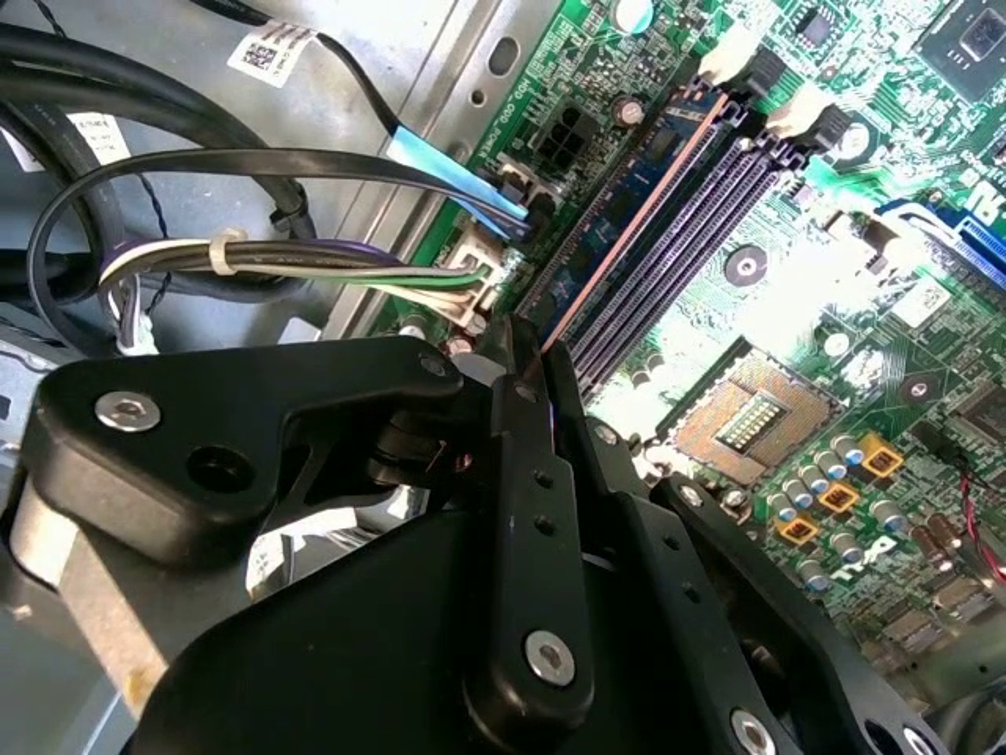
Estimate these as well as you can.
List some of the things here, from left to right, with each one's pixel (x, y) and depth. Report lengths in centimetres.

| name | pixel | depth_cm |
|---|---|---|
| cylindrical capacitor | [414, 326] | 17.7 |
| cylindrical capacitor | [629, 112] | 14.3 |
| cylindrical capacitor | [656, 365] | 19.1 |
| cylindrical capacitor | [780, 505] | 21.4 |
| cylindrical capacitor | [796, 489] | 21.1 |
| green motherboard | [808, 371] | 19.3 |
| cylindrical capacitor | [810, 571] | 23.1 |
| cylindrical capacitor | [813, 477] | 20.7 |
| cylindrical capacitor | [829, 463] | 20.5 |
| cylindrical capacitor | [846, 546] | 22.7 |
| cylindrical capacitor | [848, 449] | 20.1 |
| cylindrical capacitor | [885, 513] | 21.6 |
| cylindrical capacitor | [923, 537] | 22.5 |
| cylindrical capacitor | [939, 524] | 22.3 |

